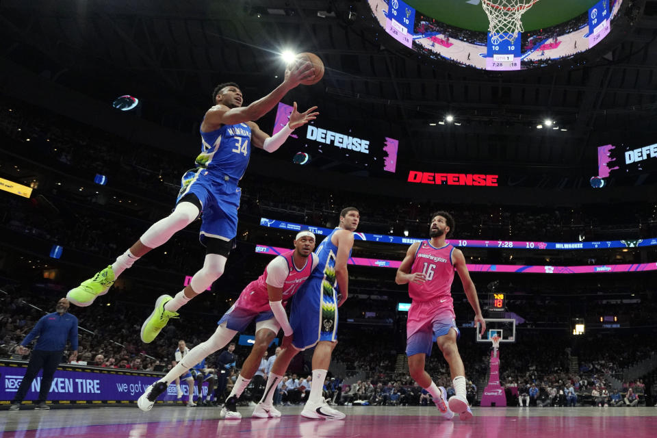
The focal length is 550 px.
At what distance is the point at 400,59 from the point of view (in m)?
24.6

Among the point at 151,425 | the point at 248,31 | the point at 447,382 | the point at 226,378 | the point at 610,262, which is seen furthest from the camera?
the point at 610,262

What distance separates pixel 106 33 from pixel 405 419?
24.1 meters

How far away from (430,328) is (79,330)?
17.0 m

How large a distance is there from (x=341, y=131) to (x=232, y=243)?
92.1ft

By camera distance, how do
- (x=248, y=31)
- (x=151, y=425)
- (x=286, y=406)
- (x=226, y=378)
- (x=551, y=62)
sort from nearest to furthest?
(x=151, y=425) < (x=226, y=378) < (x=286, y=406) < (x=551, y=62) < (x=248, y=31)

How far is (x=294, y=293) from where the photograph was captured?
5.83 m

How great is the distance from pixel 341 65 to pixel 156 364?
1606cm

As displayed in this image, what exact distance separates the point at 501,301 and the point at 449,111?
11185 mm

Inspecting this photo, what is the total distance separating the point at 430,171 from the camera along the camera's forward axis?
3853 centimetres

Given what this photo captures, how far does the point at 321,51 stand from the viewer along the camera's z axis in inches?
931

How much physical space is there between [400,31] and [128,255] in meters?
16.5

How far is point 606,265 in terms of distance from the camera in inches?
1355

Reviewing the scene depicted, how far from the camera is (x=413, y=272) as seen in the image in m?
6.55

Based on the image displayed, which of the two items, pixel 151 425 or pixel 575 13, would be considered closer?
pixel 151 425

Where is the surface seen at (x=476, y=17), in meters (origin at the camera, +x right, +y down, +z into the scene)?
(5.53, -7.52, 20.53)

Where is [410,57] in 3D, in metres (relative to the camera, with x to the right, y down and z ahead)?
(2.98, -5.88, 20.06)

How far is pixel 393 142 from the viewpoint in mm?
33812

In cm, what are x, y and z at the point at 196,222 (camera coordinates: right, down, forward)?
(-686, 16, 2862)

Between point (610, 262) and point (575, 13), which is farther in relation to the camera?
point (610, 262)

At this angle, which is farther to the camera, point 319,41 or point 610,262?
point 610,262

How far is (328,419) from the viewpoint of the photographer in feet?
18.0

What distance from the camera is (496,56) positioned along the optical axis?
19984 mm
